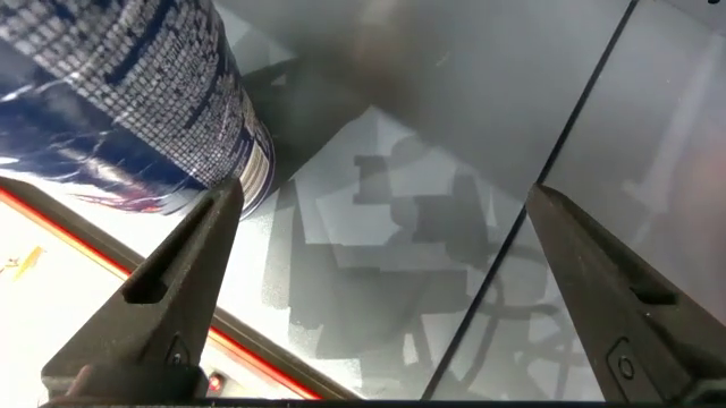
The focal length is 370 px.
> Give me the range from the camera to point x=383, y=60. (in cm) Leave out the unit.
21.0
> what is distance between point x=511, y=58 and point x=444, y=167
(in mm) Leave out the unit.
81
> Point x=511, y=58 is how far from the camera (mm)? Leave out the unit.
219
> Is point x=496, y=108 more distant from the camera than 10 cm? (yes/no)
yes
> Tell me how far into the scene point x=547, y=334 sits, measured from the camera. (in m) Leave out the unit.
0.188
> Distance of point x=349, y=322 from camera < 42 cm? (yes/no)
yes
